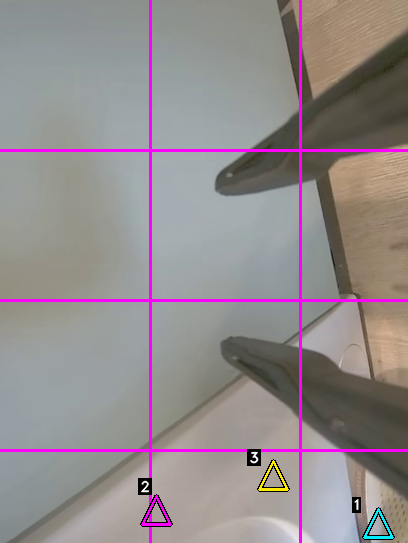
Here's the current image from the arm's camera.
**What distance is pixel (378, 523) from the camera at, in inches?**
18.9 in

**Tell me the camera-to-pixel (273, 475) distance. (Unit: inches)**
13.7 in

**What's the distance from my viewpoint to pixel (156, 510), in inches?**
9.8 in

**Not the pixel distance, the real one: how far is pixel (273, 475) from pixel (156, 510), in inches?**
5.7 in

